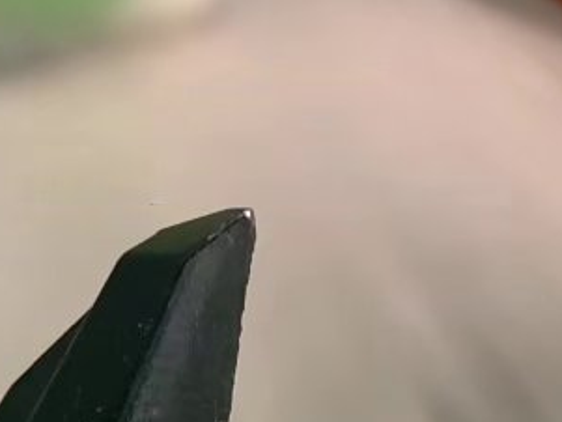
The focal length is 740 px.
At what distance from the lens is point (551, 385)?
0.581 ft

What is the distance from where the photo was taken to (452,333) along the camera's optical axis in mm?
188

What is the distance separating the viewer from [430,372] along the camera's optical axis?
178 mm

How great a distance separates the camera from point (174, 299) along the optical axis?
7.5 centimetres

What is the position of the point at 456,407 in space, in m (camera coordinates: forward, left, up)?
(0.170, -0.041, -0.046)

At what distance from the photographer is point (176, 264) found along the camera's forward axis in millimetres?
80

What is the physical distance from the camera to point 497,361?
18.2cm

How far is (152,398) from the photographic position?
68 millimetres

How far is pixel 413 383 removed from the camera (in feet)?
0.57

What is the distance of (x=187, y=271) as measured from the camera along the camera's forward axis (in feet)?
0.26
